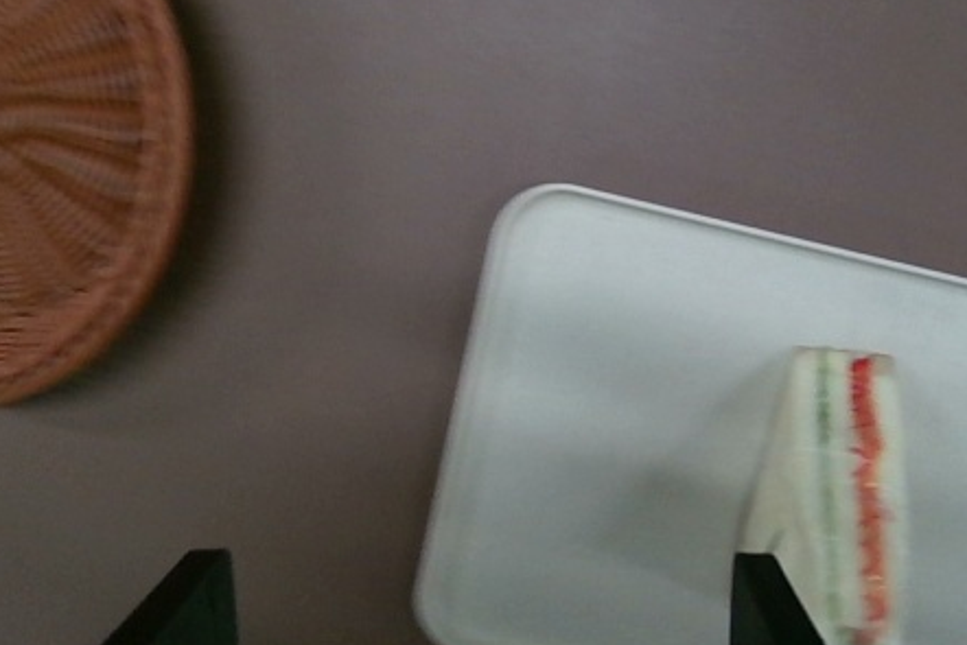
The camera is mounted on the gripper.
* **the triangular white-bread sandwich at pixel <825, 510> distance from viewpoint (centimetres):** 38
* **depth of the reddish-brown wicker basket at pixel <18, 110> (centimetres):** 43
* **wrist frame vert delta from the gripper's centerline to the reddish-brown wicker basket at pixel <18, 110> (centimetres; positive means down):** -10
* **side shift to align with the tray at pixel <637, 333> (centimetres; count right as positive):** 6
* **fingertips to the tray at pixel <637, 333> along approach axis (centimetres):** 28
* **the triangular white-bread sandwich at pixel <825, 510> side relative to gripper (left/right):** right
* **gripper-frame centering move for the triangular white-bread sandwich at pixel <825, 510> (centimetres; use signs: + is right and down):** 14, 8
